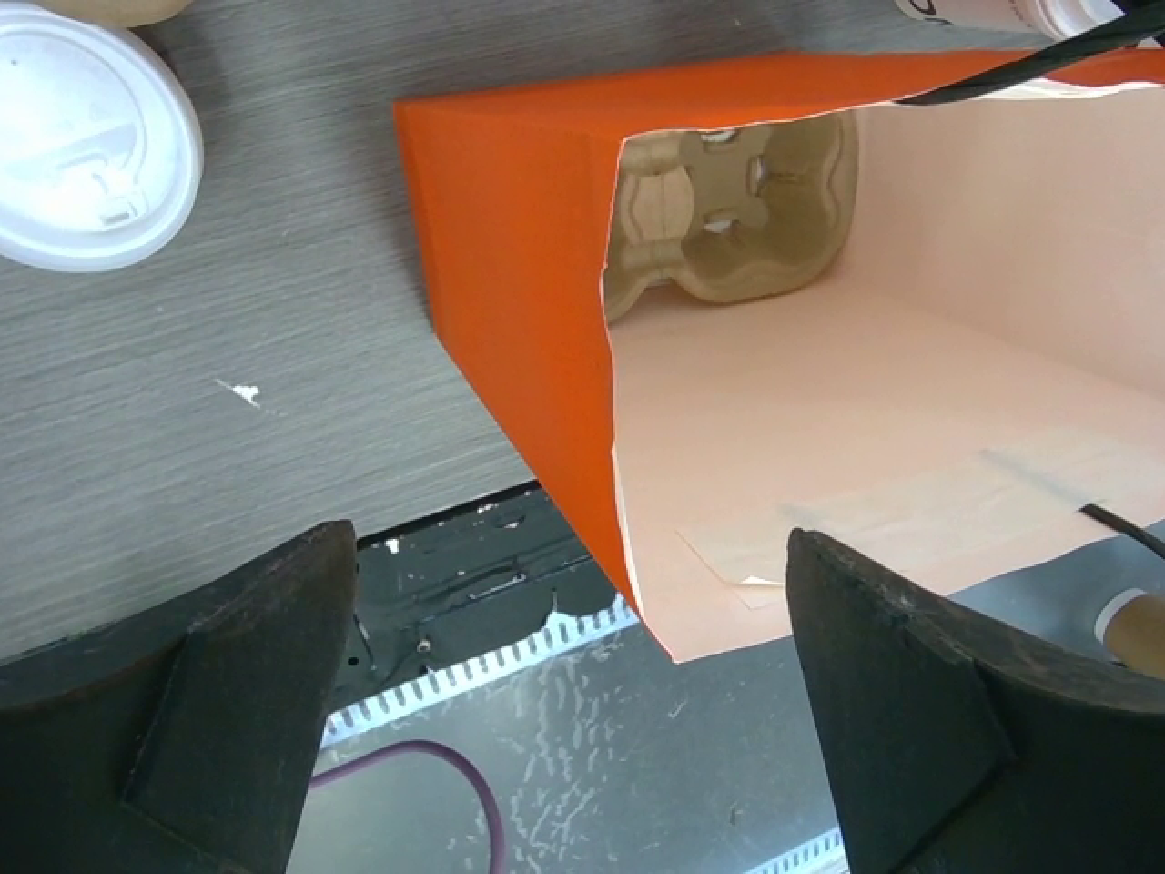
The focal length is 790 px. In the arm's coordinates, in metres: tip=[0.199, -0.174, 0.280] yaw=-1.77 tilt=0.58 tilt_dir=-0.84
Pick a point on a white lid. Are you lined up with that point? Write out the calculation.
White lid: at (44, 117)
Where the gripper would land: (371, 267)
Error right in the picture ≈ -0.114 m
Error up in the picture ≈ 0.070 m
Picture right, in the arm's axes = (cos(yaw), sin(yaw)) = (cos(-1.77), sin(-1.77)) = (-0.198, -0.980)
Picture up, in the arm's axes = (-sin(yaw), cos(yaw)) = (0.980, -0.198)
Move = error right × picture right + error up × picture up = -0.114 × (-0.198, -0.980) + 0.070 × (0.980, -0.198) = (0.091, 0.098) m
Goal = tip + move = (0.199, -0.174) + (0.091, 0.098) = (0.290, -0.076) m
Distance to move = √(0.091² + 0.098²) = 0.134 m
Lined up (within 0.02 m)? 0.134 ≥ 0.02, so no
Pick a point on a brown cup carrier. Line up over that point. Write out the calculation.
Brown cup carrier: at (734, 199)
Where the gripper would land: (371, 267)
Error right in the picture ≈ 0.188 m
Error up in the picture ≈ 0.026 m
Picture right, in the arm's axes = (cos(yaw), sin(yaw)) = (cos(-1.77), sin(-1.77)) = (-0.198, -0.980)
Picture up, in the arm's axes = (-sin(yaw), cos(yaw)) = (0.980, -0.198)
Move = error right × picture right + error up × picture up = 0.188 × (-0.198, -0.980) + 0.026 × (0.980, -0.198) = (-0.012, -0.189) m
Goal = tip + move = (0.199, -0.174) + (-0.012, -0.189) = (0.187, -0.363) m
Distance to move = √((-0.012)² + (-0.189)²) = 0.189 m
Lined up before the move (within 0.02 m)? 0.189 ≥ 0.02, so no
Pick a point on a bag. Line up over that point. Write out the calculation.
Bag: at (1062, 337)
Where the gripper would land: (371, 267)
Error right in the picture ≈ 0.240 m
Error up in the picture ≈ -0.010 m
Picture right, in the arm's axes = (cos(yaw), sin(yaw)) = (cos(-1.77), sin(-1.77)) = (-0.198, -0.980)
Picture up, in the arm's axes = (-sin(yaw), cos(yaw)) = (0.980, -0.198)
Move = error right × picture right + error up × picture up = 0.240 × (-0.198, -0.980) + (-0.010) × (0.980, -0.198) = (-0.057, -0.233) m
Goal = tip + move = (0.199, -0.174) + (-0.057, -0.233) = (0.142, -0.407) m
Distance to move = √((-0.057)² + (-0.233)²) = 0.240 m
Lined up before the move (within 0.02 m)? 0.240 ≥ 0.02, so no
